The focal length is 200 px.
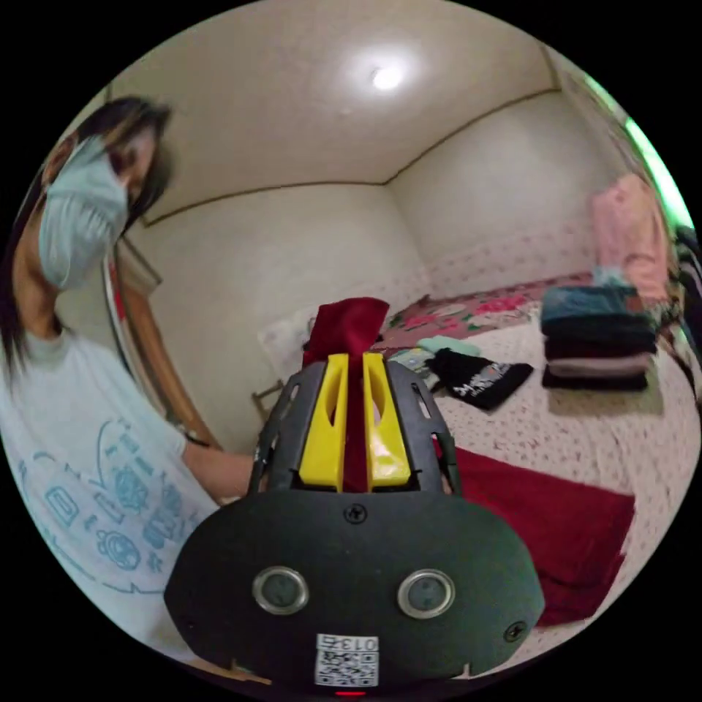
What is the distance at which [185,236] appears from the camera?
120.8 centimetres
